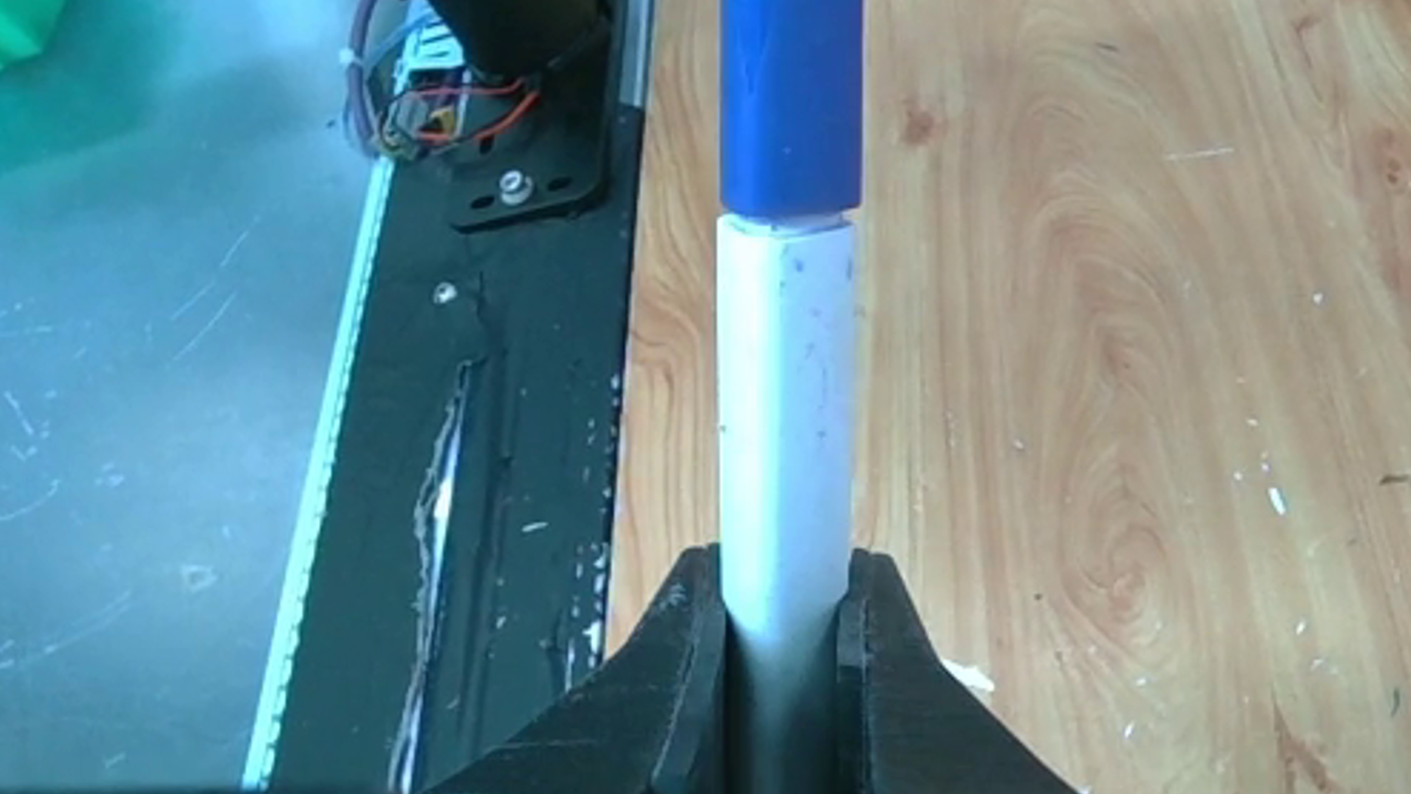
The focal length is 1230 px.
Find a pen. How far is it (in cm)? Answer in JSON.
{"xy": [786, 418], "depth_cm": 10.9}
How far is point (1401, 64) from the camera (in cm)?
41.1
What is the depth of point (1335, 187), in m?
0.396
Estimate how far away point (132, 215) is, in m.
0.580
